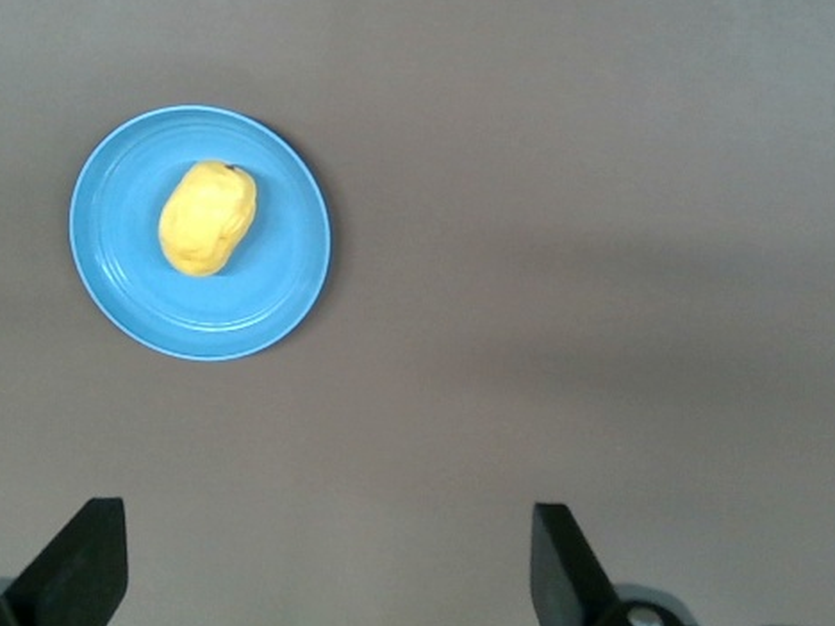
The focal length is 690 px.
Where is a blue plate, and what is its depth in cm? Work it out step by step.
Pixel: (231, 314)
Endpoints: (70, 232), (329, 232)
Span in pixels = 329 - 70 = 259 px
True span ~ 20.0 cm
Depth = focal length * true span / span in pixels = 690 * 20.0 / 259 = 53.3 cm
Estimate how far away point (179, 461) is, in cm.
60.0
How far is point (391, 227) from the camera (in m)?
0.55
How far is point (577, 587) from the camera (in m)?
0.12
